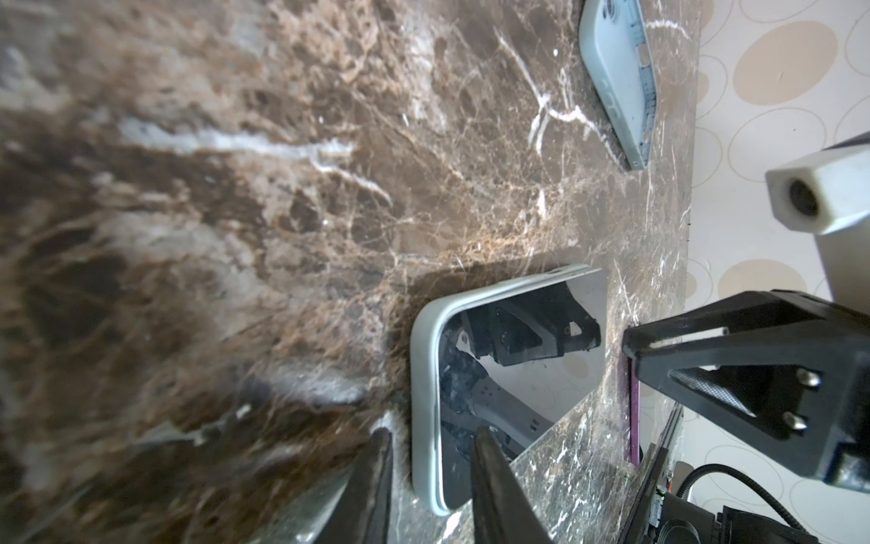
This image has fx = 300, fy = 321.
My hand camera: how far up or down to the pale blue phone case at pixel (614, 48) from my aim?
4.8 in up
Determine the left-right offset of the pale blue phone case from the fingertips.
5.2 in right
how far ahead of the gripper tips is the pale blue phone case along its axis
7.7 in
